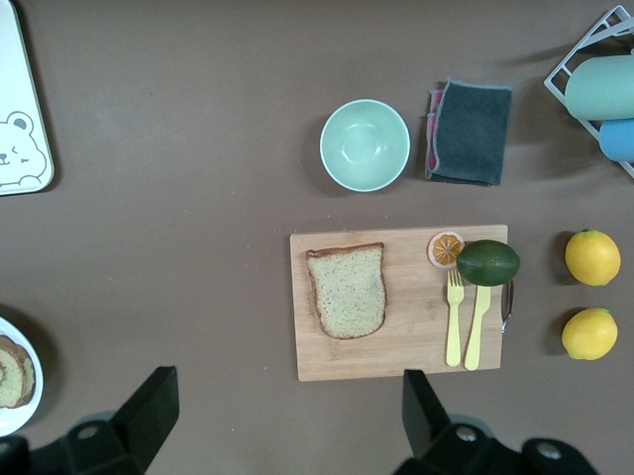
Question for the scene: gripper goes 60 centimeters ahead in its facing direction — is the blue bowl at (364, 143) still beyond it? no
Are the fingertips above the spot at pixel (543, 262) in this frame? No.
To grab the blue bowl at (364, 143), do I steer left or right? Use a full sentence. From the hand's current position, the blue bowl at (364, 143) is to the right.
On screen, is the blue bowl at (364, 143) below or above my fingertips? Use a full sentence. The blue bowl at (364, 143) appears above the fingertips in the picture.
